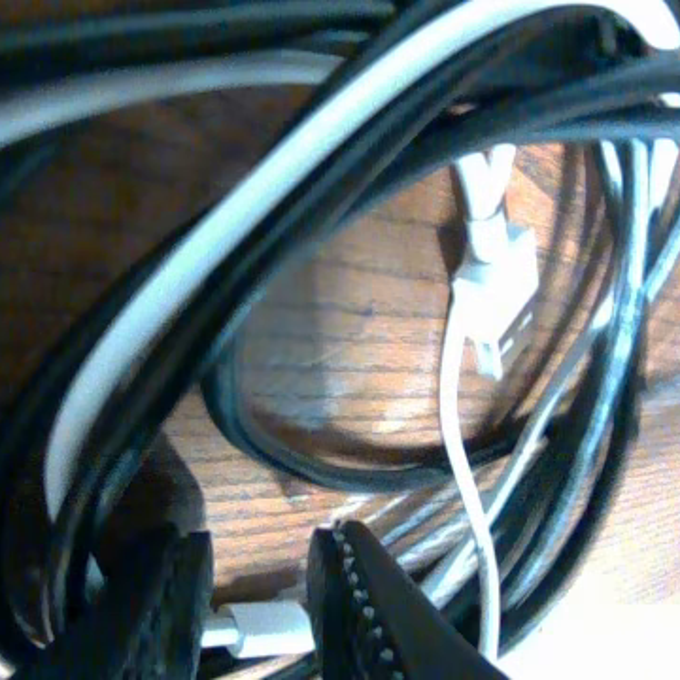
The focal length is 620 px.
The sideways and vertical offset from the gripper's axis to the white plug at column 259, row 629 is 0.2 centimetres to the right and 1.9 centimetres down.
